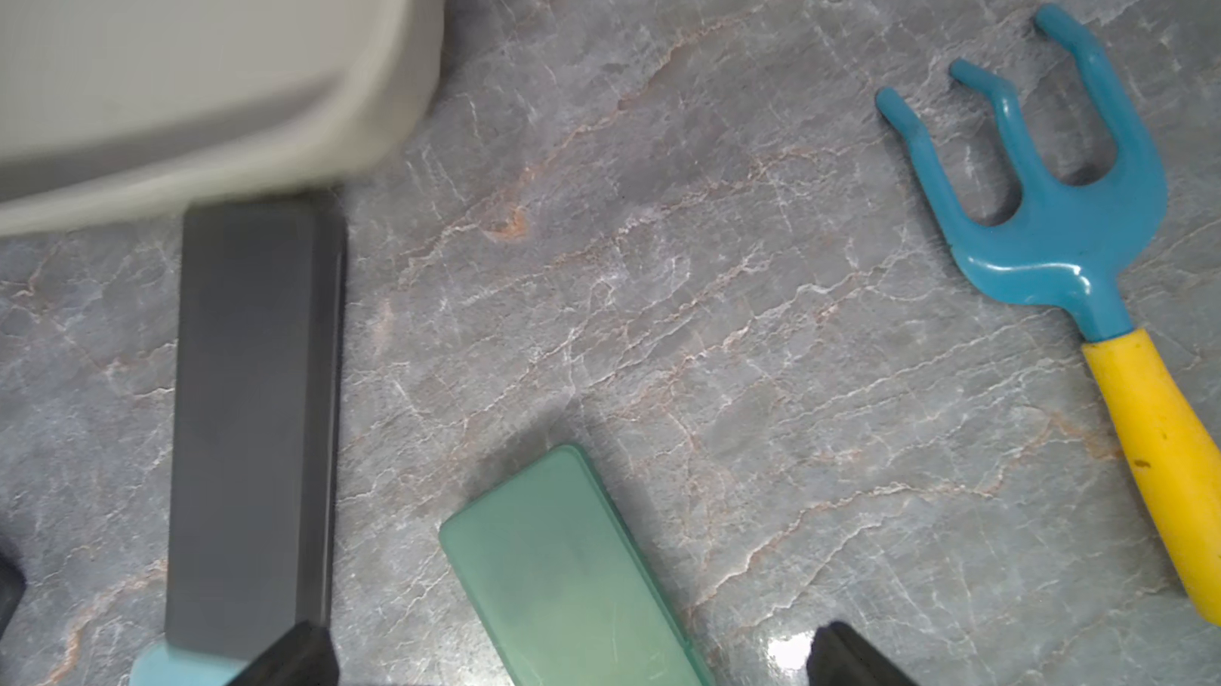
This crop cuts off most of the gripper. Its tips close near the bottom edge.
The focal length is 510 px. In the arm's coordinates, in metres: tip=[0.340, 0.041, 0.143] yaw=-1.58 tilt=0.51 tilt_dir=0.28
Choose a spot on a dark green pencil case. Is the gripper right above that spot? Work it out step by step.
Dark green pencil case: pixel (589, 633)
Going straight down, the gripper lands at: (609, 512)
Error right in the picture ~ -0.008 m
Error up in the picture ~ -0.045 m
Picture right, in the arm's axes = (cos(yaw), sin(yaw)) = (cos(-1.58), sin(-1.58)) = (-0.009, -1.000)
Picture up, in the arm's axes = (-sin(yaw), cos(yaw)) = (1.000, -0.009)
Move = error right * picture right + error up * picture up = -0.008 * (-0.009, -1.000) + (-0.045) * (1.000, -0.009) = (-0.045, 0.008) m
New position = tip + move = (0.340, 0.041) + (-0.045, 0.008) = (0.295, 0.049) m
Length of the move = sqrt((-0.045)**2 + 0.008**2) = 0.046 m
Lined up (within 0.02 m)? 0.046 >= 0.02, so no
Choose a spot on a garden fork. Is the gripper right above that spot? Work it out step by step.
Garden fork: pixel (1044, 223)
Going straight down, the gripper lands at: (609, 512)
Error right in the picture ~ 0.162 m
Error up in the picture ~ 0.105 m
Picture right, in the arm's axes = (cos(yaw), sin(yaw)) = (cos(-1.58), sin(-1.58)) = (-0.009, -1.000)
Picture up, in the arm's axes = (-sin(yaw), cos(yaw)) = (1.000, -0.009)
Move = error right * picture right + error up * picture up = 0.162 * (-0.009, -1.000) + 0.105 * (1.000, -0.009) = (0.104, -0.163) m
New position = tip + move = (0.340, 0.041) + (0.104, -0.163) = (0.444, -0.122) m
Length of the move = sqrt(0.104**2 + (-0.163)**2) = 0.193 m
Lined up (within 0.02 m)? 0.193 >= 0.02, so no
